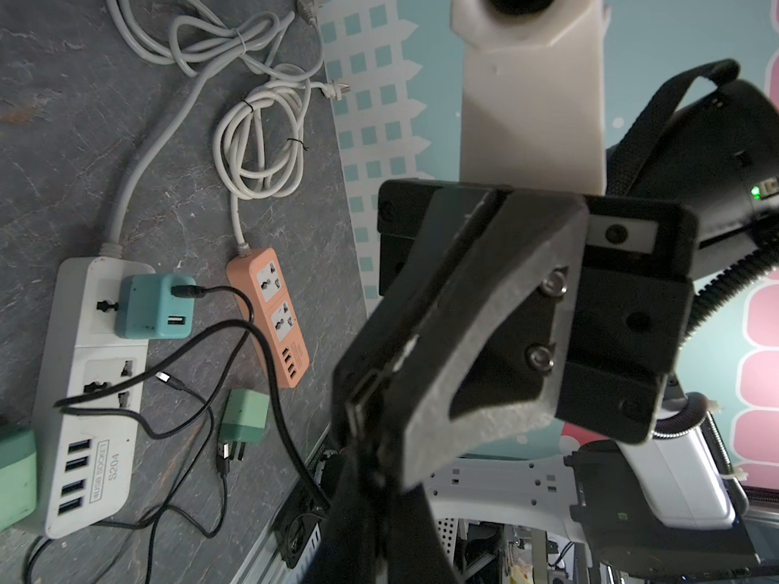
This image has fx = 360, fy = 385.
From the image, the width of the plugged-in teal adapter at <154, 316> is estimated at 53 mm.
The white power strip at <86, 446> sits 226 mm from the camera.
